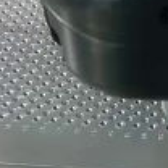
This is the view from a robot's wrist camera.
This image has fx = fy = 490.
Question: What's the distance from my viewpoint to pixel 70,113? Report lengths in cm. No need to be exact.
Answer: About 61 cm from the camera.

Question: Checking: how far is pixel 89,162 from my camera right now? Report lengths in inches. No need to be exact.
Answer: I'd say 22 in.

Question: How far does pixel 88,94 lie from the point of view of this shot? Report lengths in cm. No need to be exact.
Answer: Estimated at 63 cm.

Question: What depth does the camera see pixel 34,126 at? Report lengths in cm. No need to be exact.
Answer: About 59 cm from the camera.

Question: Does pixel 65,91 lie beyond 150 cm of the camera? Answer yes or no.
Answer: No

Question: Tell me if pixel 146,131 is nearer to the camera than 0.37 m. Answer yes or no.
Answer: No

